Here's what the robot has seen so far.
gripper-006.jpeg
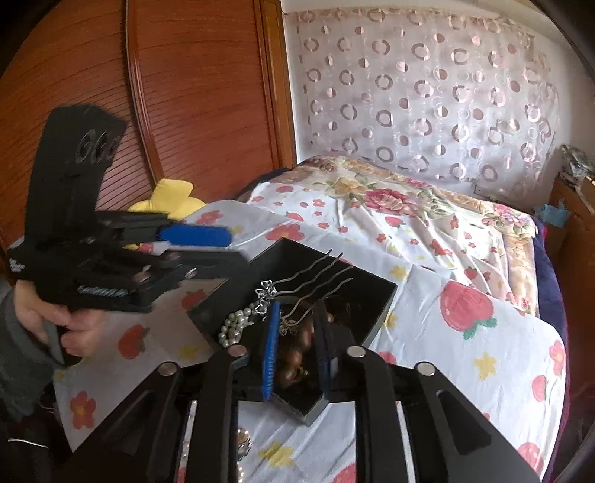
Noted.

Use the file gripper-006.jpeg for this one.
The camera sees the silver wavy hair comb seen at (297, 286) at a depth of 22 cm.
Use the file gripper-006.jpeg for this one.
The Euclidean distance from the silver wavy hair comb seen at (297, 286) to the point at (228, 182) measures 96 cm.
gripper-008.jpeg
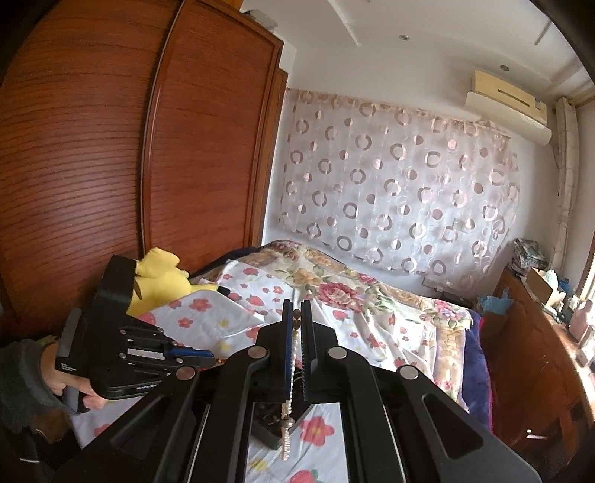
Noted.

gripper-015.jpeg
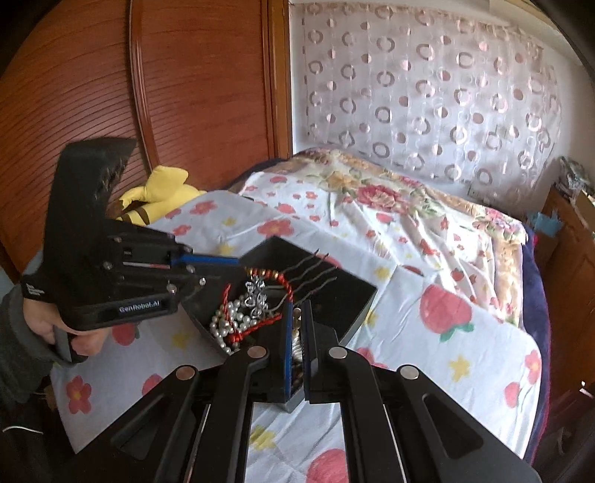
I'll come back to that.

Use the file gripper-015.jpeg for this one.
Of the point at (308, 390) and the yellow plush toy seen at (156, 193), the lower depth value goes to the point at (308, 390).
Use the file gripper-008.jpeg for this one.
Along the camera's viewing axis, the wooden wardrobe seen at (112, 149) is 57 cm out.
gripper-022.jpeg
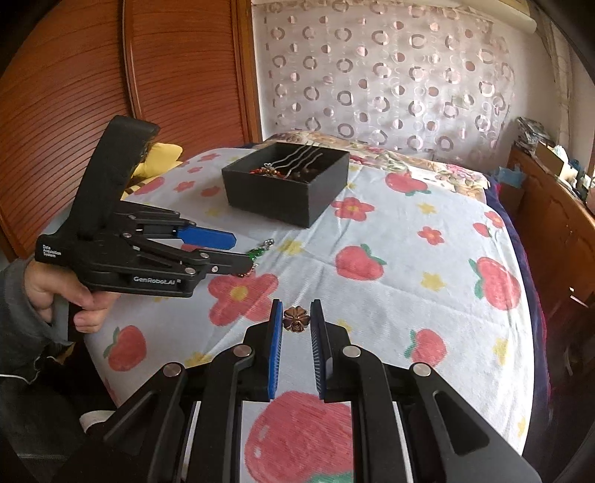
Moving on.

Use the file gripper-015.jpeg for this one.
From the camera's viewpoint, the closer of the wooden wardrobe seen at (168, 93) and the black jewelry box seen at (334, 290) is the black jewelry box.
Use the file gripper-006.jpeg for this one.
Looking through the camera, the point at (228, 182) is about 104 cm away.
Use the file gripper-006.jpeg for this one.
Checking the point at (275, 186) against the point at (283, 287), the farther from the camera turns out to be the point at (275, 186).
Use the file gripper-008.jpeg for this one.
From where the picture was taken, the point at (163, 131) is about 71 cm away.
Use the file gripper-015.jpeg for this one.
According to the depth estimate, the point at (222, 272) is 17 cm from the camera.
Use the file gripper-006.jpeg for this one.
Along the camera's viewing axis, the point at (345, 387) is 7 cm out.
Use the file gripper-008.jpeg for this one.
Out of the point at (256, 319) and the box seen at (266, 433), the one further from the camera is the point at (256, 319).
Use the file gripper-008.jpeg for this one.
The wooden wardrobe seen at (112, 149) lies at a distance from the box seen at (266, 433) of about 94 cm.
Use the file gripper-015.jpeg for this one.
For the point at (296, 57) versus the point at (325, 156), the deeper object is the point at (296, 57).
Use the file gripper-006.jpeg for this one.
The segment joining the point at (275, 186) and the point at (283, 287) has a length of 89 cm.
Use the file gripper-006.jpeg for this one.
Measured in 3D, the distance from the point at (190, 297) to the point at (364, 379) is 25 cm.
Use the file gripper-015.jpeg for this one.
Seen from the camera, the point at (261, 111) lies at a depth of 105 cm.
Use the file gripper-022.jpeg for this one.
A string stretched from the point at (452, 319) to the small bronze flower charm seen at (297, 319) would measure 14 cm.
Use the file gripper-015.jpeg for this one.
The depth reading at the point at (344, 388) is 7 cm.
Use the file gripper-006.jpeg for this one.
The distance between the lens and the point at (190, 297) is 26 cm.
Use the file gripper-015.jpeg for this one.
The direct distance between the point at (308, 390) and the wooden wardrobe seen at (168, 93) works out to 97 cm.
